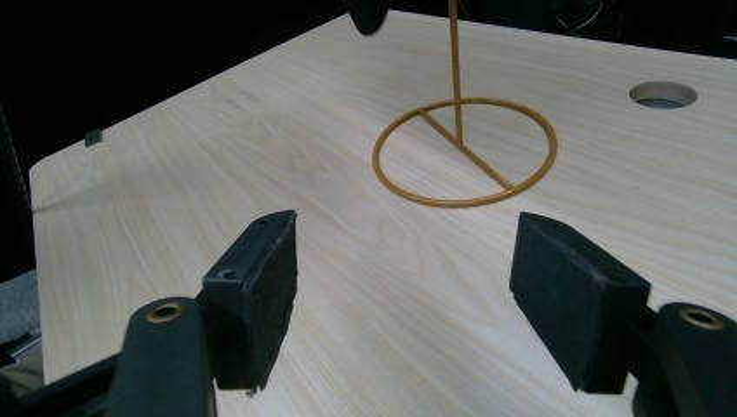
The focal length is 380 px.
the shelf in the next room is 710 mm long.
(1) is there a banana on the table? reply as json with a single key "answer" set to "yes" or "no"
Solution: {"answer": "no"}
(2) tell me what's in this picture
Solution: a black two-fingered gripper is open over a light wood-look table, with a gold wire stand on a round base and a round hole in the tabletop further back.
(3) what is distance of the stand at pixel 458,103 to the camera
Measure in inches. Digits only.
Solution: 12.5
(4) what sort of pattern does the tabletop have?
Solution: pale wood grain
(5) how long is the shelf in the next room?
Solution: 710 mm
